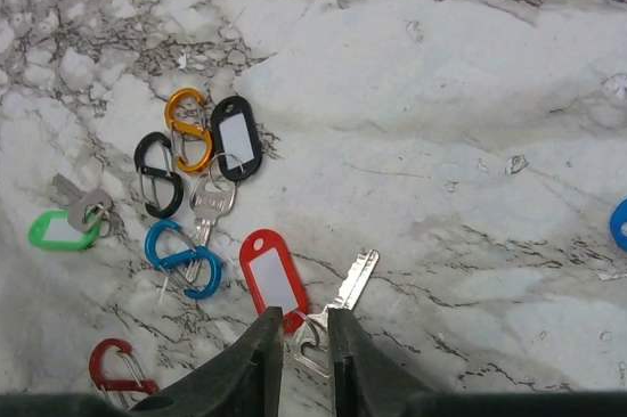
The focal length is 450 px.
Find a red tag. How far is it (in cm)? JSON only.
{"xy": [274, 284], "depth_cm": 19.0}
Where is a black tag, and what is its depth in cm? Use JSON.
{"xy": [230, 121], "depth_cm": 22.0}
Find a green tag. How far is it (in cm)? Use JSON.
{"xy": [51, 232], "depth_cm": 24.5}
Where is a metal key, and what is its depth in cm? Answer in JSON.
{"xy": [352, 286], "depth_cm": 17.9}
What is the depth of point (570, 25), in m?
0.175
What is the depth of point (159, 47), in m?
0.256
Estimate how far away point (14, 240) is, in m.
0.259
